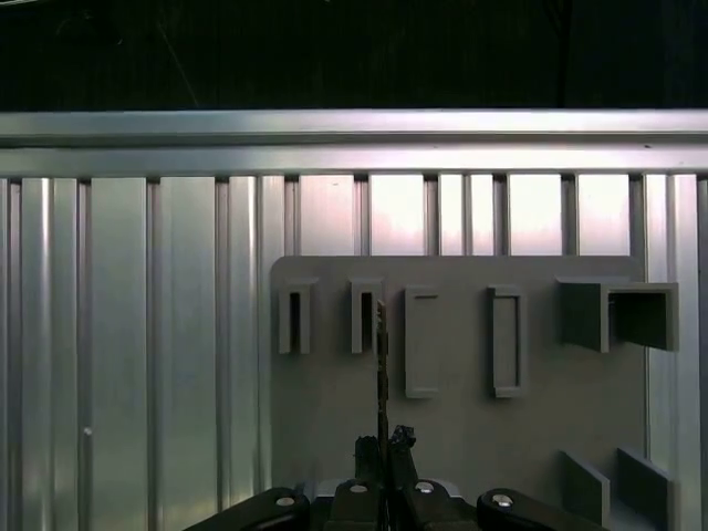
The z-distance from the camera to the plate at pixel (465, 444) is 242 mm.
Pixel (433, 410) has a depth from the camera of 242 mm.
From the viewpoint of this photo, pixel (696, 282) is 250 mm away.
